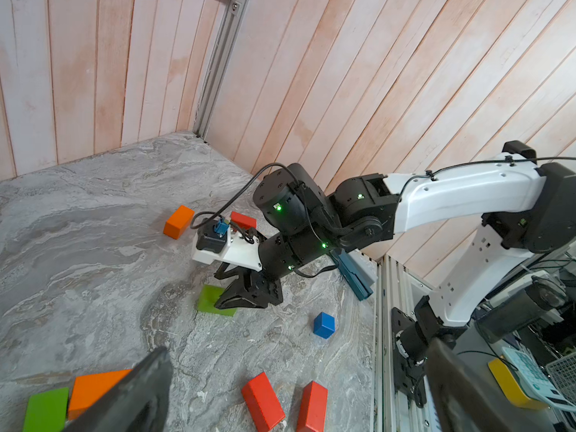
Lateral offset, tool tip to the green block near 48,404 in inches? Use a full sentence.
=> The lateral shift required before the jaws line up with the green block near 48,404 is 9.5 in left.
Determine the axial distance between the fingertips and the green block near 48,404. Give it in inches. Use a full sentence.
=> The axial distance from the jaws to the green block near 48,404 is 3.1 in.
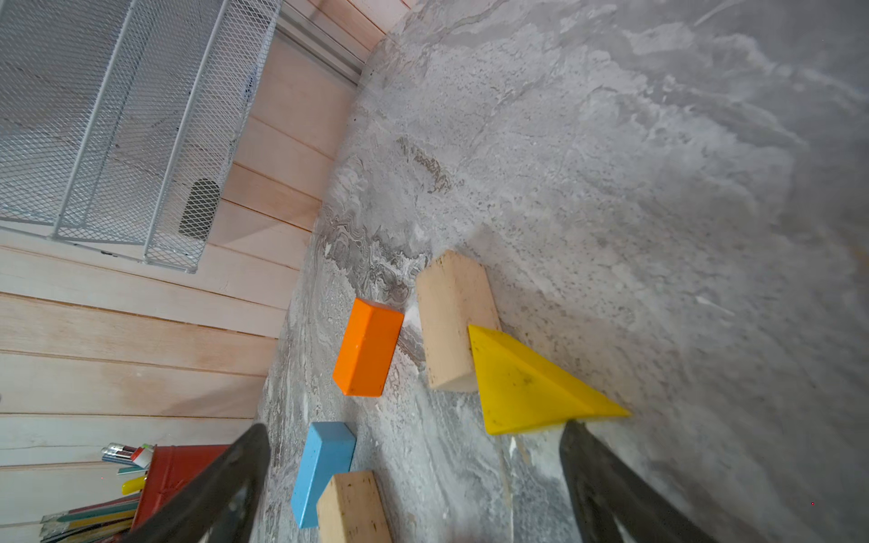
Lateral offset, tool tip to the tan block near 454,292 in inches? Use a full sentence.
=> The lateral shift required before the jaws line up with the tan block near 454,292 is 0.6 in right.
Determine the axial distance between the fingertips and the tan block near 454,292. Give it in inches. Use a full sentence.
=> The axial distance from the jaws to the tan block near 454,292 is 2.4 in.
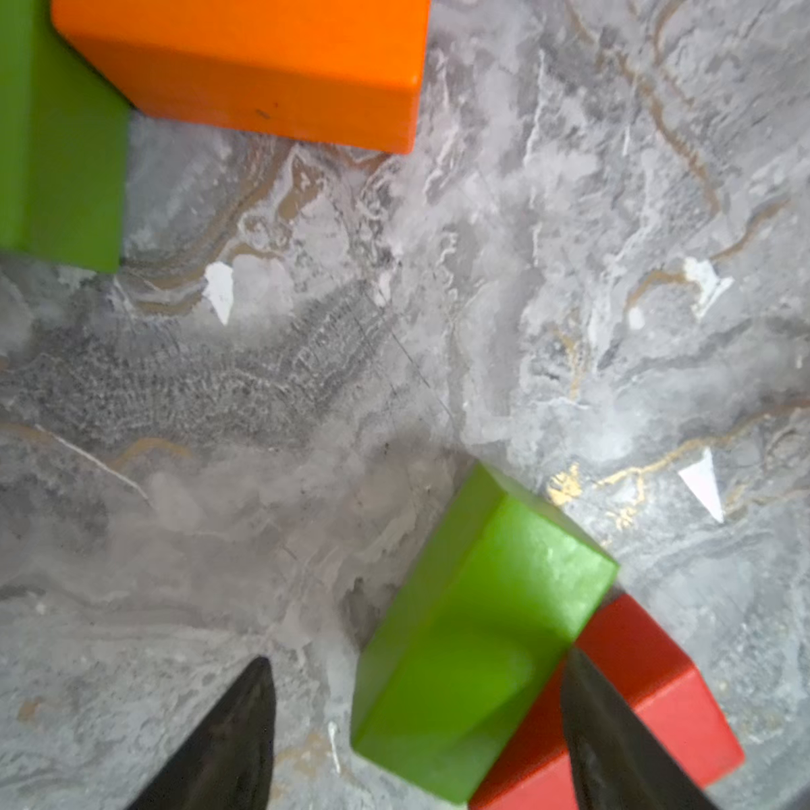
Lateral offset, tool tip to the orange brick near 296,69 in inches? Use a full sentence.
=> The lateral shift required before the jaws line up with the orange brick near 296,69 is 0.8 in left.
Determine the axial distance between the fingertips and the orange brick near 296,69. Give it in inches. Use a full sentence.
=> The axial distance from the jaws to the orange brick near 296,69 is 1.0 in.
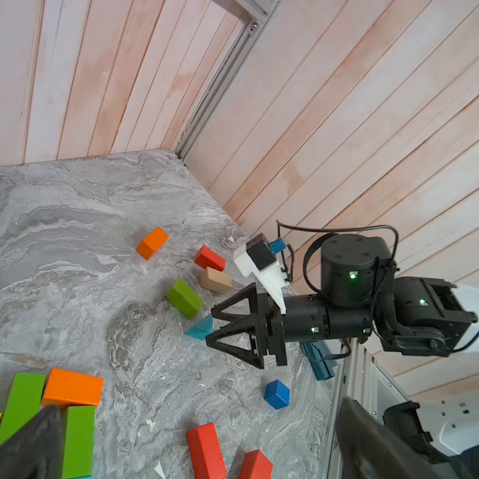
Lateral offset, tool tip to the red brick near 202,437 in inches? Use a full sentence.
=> The lateral shift required before the jaws line up with the red brick near 202,437 is 0.2 in right.
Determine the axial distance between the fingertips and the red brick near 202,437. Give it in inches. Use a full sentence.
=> The axial distance from the jaws to the red brick near 202,437 is 6.1 in.
